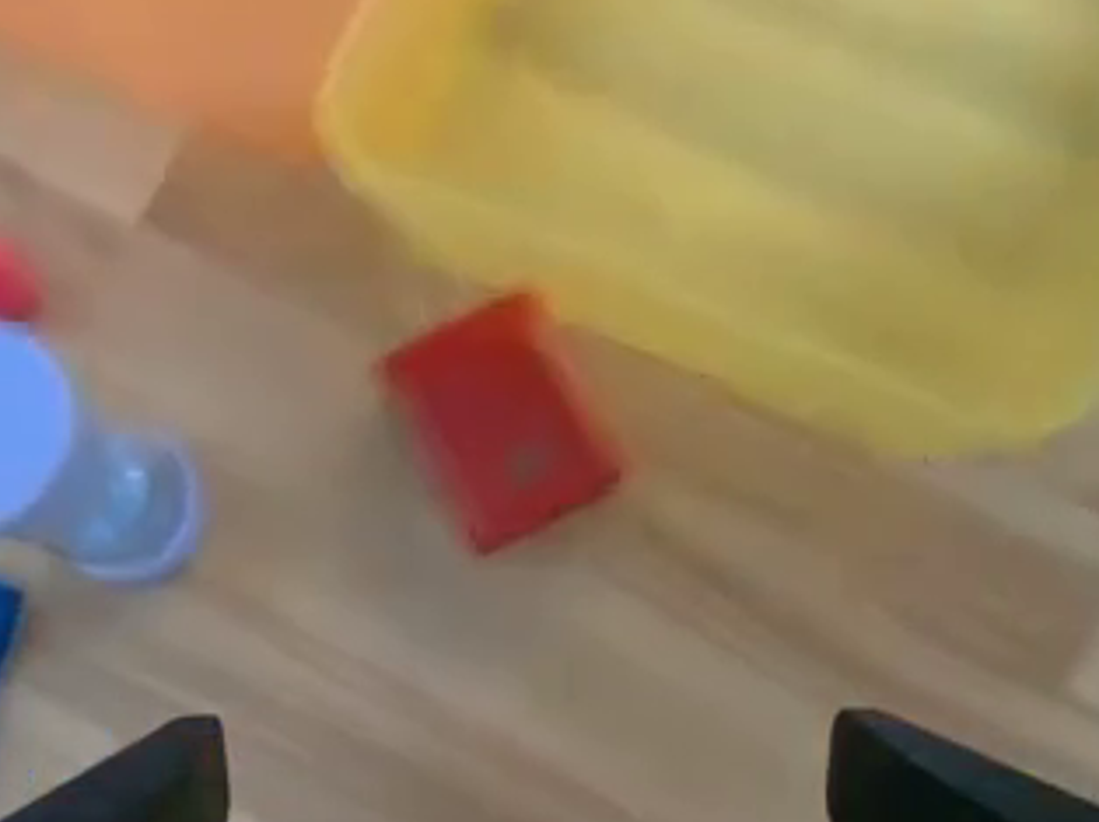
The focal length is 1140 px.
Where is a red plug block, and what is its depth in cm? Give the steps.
Position in the image: (526, 466)
Endpoints: (453, 321), (551, 518)
Size in pixels = √((551 − 453)² + (518 − 321)²) = 220 px
Actual size ≈ 5.6 cm
Depth = focal length × actual size / size in pixels = 1140 × 5.6 / 220 = 29.0 cm
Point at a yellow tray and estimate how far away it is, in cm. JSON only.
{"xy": [820, 145], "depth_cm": 31.9}
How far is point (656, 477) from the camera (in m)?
0.311
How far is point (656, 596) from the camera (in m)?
0.306
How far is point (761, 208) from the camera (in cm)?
31.8
